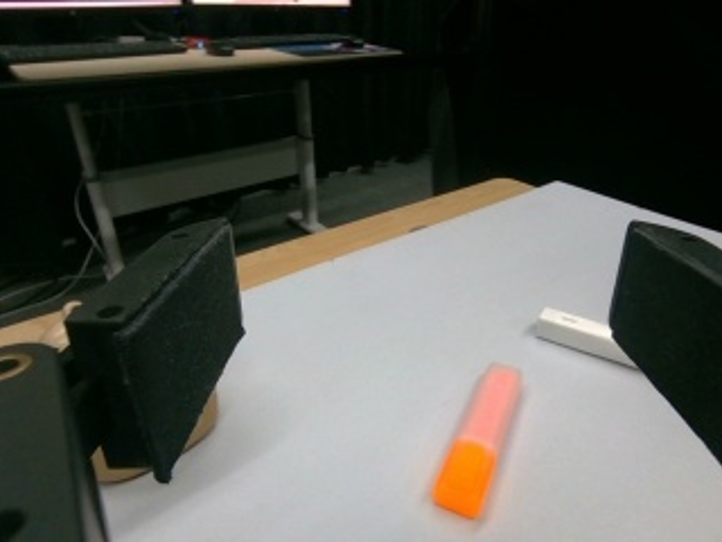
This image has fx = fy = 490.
Say how far the spot at 23,195 is from the spot at 650,328.
A: 2.87 m
B: 1.79 m
Answer: B
The spot at 612,161 is how far from the camera?
A: 1.64 m
B: 1.04 m
Answer: B
Report the depth value at the spot at 145,66.
A: 1.19 m
B: 2.01 m
C: 3.41 m
Answer: A
Could you tell me how far apart the spot at 21,132 and the spot at 301,229 really are?
A: 0.63 m
B: 1.44 m
C: 0.96 m
Answer: C
